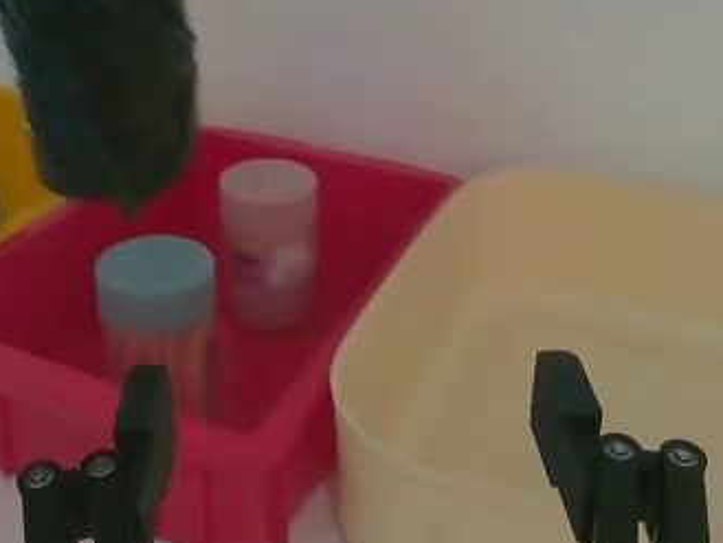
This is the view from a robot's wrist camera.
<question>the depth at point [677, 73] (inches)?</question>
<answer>17.9 inches.</answer>
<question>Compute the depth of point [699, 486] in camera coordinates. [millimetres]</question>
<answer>146 millimetres.</answer>
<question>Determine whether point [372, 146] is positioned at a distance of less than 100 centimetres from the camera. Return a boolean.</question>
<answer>True</answer>
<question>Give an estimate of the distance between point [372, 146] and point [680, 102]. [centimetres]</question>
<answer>18.5 centimetres.</answer>
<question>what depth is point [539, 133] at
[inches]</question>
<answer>19.7 inches.</answer>
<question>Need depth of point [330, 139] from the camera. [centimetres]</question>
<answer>55.9 centimetres.</answer>
